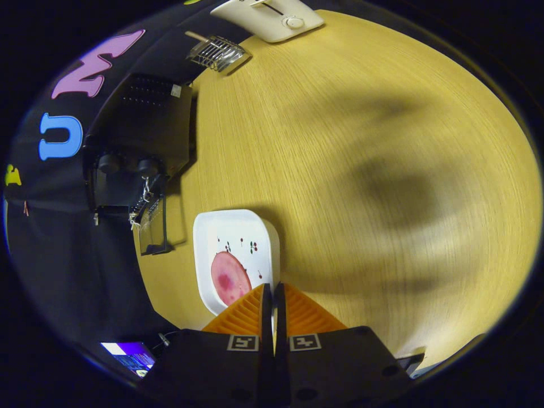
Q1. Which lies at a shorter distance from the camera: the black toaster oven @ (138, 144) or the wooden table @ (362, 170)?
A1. the wooden table

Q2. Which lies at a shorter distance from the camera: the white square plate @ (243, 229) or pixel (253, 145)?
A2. the white square plate @ (243, 229)

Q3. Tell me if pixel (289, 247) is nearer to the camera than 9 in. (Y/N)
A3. Y

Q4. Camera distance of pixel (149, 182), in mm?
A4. 278 mm

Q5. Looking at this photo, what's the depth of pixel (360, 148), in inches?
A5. 5.7 in

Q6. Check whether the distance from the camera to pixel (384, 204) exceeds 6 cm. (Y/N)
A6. Y

